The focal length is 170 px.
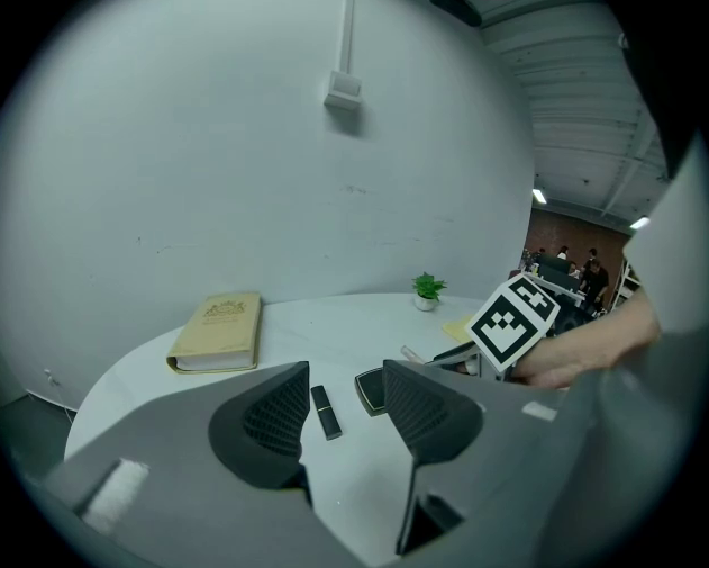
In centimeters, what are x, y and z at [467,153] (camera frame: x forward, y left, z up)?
(55.9, -50.8, 57.5)

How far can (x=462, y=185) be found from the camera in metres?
0.608

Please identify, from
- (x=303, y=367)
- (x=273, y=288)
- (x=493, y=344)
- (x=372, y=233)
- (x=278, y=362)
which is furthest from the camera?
(x=372, y=233)

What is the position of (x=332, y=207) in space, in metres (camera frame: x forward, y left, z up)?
(0.429, 0.060, 0.206)

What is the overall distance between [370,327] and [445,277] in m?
0.563

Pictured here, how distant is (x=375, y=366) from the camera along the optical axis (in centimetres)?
29.2

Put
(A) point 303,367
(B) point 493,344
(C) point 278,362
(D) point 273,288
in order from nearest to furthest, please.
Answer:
1. (A) point 303,367
2. (B) point 493,344
3. (C) point 278,362
4. (D) point 273,288

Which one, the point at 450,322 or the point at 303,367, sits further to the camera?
the point at 450,322

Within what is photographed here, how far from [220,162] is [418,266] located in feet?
2.326

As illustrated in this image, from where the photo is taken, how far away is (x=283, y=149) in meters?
0.320

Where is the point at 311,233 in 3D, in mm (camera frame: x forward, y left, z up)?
(434, 114, 136)

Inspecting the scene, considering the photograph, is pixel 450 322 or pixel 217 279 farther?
pixel 450 322

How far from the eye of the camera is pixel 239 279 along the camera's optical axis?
0.393m

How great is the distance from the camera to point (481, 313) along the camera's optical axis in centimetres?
16.2

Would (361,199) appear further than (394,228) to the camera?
No

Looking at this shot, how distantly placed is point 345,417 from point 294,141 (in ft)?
1.845

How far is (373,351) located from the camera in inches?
12.87

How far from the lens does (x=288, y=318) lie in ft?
1.321

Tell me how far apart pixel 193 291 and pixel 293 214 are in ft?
1.121

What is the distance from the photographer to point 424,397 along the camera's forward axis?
63mm

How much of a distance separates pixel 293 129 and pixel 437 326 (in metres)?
0.614

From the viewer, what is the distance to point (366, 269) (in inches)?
21.69

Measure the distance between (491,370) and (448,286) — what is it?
740 mm
